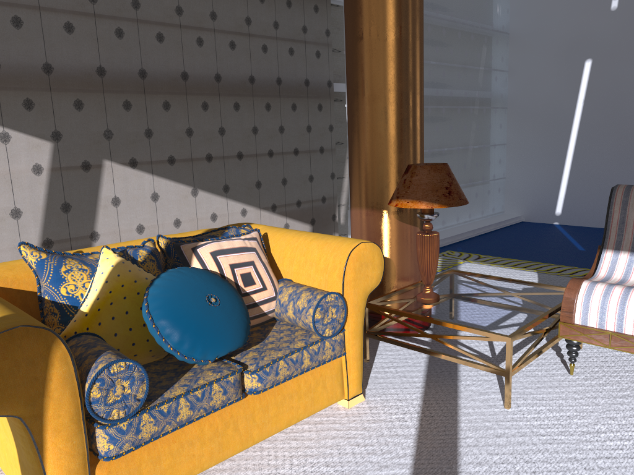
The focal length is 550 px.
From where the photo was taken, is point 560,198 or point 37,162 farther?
point 560,198

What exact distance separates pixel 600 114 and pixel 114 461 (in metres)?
7.01

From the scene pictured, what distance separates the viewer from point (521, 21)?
747 centimetres

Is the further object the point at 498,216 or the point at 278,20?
the point at 498,216

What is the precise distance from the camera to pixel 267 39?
4.79 meters

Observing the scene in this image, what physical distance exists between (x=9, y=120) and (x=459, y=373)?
311 cm

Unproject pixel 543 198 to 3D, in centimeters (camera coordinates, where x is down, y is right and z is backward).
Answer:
(-63, 300, -766)

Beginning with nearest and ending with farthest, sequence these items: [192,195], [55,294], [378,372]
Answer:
[55,294] → [378,372] → [192,195]

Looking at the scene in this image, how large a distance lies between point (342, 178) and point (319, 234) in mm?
3001

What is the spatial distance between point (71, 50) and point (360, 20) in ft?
6.30

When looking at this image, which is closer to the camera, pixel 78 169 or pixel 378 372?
pixel 378 372

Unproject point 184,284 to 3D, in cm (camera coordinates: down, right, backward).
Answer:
(16, -58, -220)

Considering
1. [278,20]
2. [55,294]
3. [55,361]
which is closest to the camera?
[55,361]

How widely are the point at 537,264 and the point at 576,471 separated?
348 cm

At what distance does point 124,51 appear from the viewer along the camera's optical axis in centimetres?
388

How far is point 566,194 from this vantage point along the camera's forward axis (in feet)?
24.4

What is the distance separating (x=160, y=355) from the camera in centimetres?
232

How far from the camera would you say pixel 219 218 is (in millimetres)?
4627

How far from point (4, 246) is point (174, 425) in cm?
218

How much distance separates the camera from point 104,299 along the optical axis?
7.01 feet

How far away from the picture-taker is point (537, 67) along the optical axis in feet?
24.4

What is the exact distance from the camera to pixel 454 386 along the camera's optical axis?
2900mm

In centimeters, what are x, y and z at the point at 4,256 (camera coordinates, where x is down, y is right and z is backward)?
(9, -205, -347)
